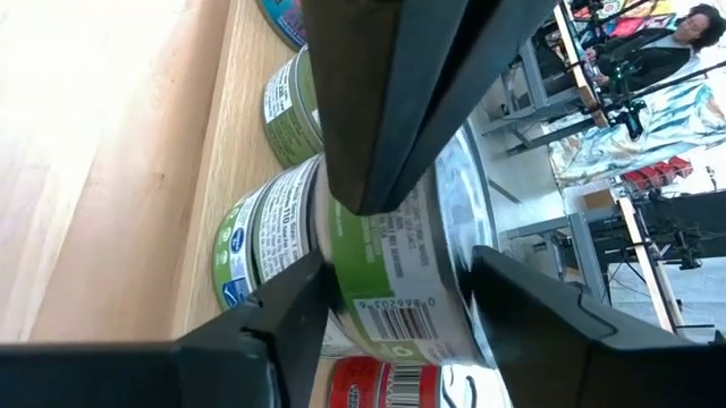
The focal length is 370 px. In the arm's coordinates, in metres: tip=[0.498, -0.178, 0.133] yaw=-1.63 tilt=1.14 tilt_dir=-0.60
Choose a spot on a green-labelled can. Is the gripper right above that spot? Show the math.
Green-labelled can: pixel (391, 278)
Spot straight below the gripper: (395, 264)
Error right in the picture ≈ -0.013 m
Error up in the picture ≈ -0.009 m
Picture right, in the arm's axes = (cos(yaw), sin(yaw)) = (cos(-1.63), sin(-1.63)) = (-0.059, -0.998)
Picture up, in the arm's axes = (-sin(yaw), cos(yaw)) = (0.998, -0.059)
Move = error right × picture right + error up × picture up = -0.013 × (-0.059, -0.998) + (-0.009) × (0.998, -0.059) = (-0.008, 0.014) m
New position = tip + move = (0.498, -0.178) + (-0.008, 0.014) = (0.490, -0.164) m
Distance to move = √((-0.008)² + 0.014²) = 0.016 m
Lined up (within 0.02 m)? 0.016 < 0.02, so yes
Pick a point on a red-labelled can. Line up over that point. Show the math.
Red-labelled can: pixel (386, 380)
Spot straight below the gripper: (395, 264)
Error right in the picture ≈ 0.053 m, ignoring height (the point only appears left of the landing spot because of the viewpoint)
Error up in the picture ≈ -0.025 m
Picture right, in the arm's axes = (cos(yaw), sin(yaw)) = (cos(-1.63), sin(-1.63)) = (-0.059, -0.998)
Picture up, in the arm's axes = (-sin(yaw), cos(yaw)) = (0.998, -0.059)
Move = error right × picture right + error up × picture up = 0.053 × (-0.059, -0.998) + (-0.025) × (0.998, -0.059) = (-0.028, -0.051) m
New position = tip + move = (0.498, -0.178) + (-0.028, -0.051) = (0.470, -0.229) m
Distance to move = √((-0.028)² + (-0.051)²) = 0.058 m
Already lined up (within 0.02 m)? 0.058 ≥ 0.02, so no
